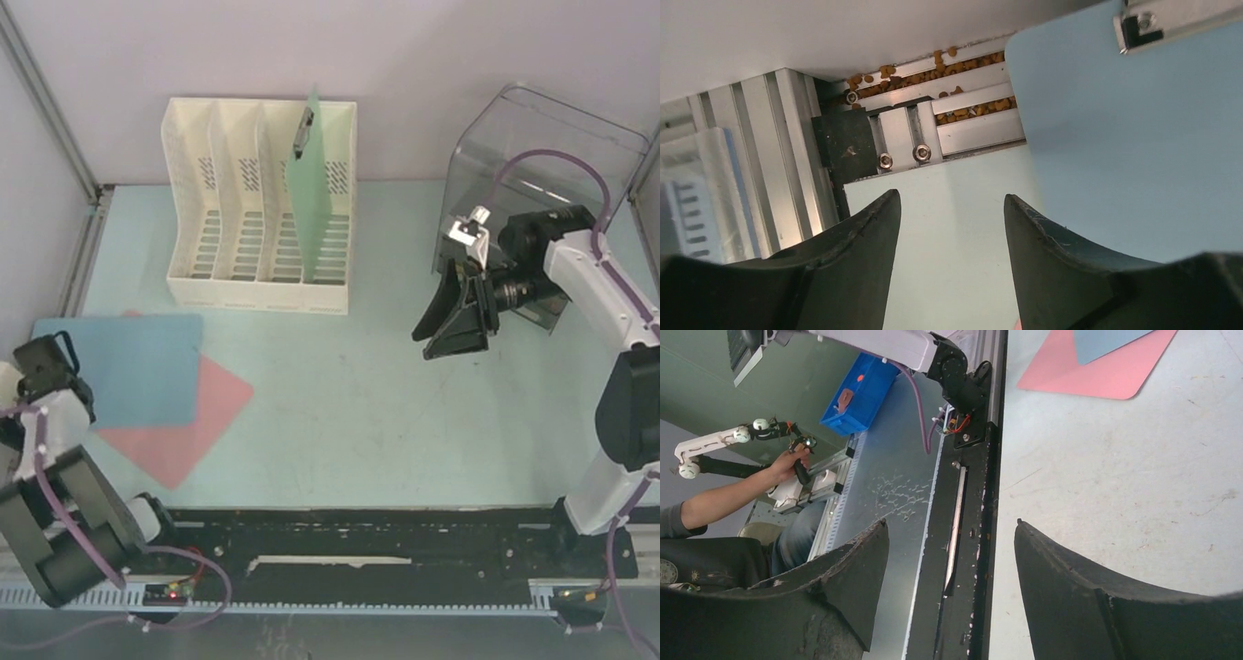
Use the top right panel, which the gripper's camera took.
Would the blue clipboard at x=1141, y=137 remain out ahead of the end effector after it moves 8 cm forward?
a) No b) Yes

a

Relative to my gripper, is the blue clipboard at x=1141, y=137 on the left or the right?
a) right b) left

a

